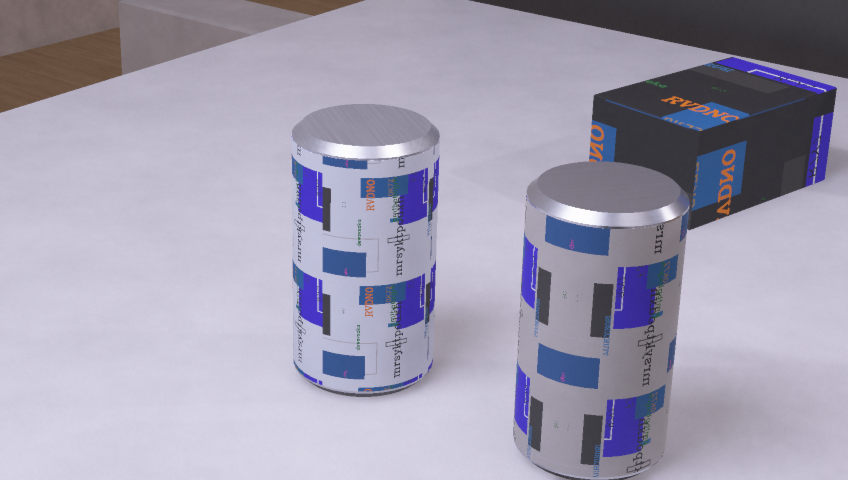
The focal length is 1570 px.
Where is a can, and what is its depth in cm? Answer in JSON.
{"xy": [598, 318], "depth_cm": 62.6}
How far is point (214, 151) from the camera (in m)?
1.017
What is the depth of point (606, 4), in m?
1.374
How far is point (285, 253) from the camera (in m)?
0.870
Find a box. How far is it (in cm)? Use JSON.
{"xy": [720, 133], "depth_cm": 90.5}
